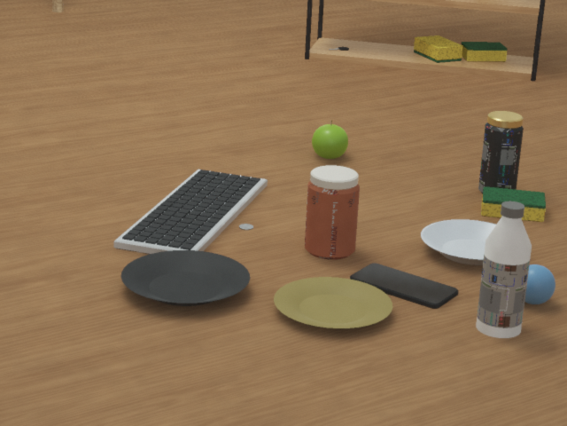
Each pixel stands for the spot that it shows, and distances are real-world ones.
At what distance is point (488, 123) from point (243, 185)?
437 millimetres

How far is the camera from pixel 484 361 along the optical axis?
1.61 metres

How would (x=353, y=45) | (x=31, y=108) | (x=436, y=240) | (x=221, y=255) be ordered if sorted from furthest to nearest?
(x=353, y=45) > (x=31, y=108) > (x=436, y=240) > (x=221, y=255)

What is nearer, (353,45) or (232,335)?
(232,335)

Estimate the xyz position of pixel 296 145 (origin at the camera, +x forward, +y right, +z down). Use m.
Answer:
(2.413, 0.025, -0.131)

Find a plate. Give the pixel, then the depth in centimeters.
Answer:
(459,240), 198.8 centimeters

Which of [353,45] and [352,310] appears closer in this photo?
[352,310]

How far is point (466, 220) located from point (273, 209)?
1.054 ft

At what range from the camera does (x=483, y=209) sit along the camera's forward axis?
6.875ft

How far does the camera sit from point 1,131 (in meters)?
2.41

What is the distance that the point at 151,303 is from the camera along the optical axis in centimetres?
173.2

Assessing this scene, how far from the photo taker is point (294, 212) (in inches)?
81.83

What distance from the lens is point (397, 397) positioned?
4.982 ft

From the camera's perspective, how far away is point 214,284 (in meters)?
1.79

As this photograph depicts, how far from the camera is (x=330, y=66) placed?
9.802 feet

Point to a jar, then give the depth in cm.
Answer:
(501, 150), 214.8 cm

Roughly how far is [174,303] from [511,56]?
1.63 metres

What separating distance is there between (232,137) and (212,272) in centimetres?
66.5

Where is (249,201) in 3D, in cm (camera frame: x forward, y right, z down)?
(210.0, -5.7, -1.9)
